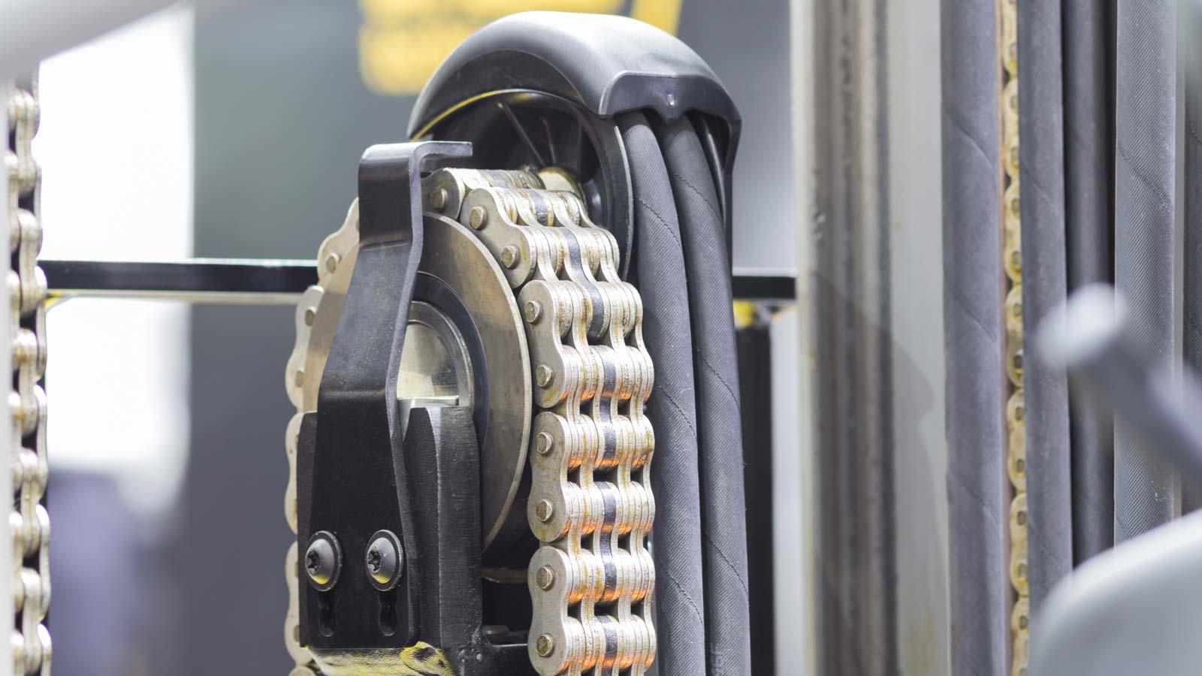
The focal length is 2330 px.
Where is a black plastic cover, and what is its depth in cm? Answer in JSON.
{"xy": [577, 67], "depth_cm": 80.0}
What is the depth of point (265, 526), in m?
1.001
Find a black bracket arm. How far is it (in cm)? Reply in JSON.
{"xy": [366, 420], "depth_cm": 75.6}
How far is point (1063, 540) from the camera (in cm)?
85.8
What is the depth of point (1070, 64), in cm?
87.8
